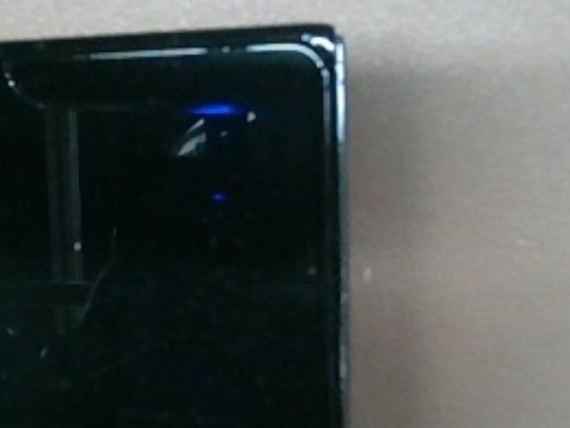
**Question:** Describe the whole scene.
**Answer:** A shiny black object with a rounded corner takes up the left and middle of the view, with small blue glints and pale reflections on its surface. Behind it and to the right is a plain, blurry beige-brown surface.

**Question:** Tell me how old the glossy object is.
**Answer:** Can't tell from the photo.

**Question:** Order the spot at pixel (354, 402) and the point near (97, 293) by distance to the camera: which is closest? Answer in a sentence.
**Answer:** The point near (97, 293) is closer to the camera.

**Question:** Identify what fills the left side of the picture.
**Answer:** It is a glossy black object with a rounded corner and a shiny edge, though its exact type is unclear.

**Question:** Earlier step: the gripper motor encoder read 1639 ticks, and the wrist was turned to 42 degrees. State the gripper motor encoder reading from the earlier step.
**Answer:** 1639 ticks

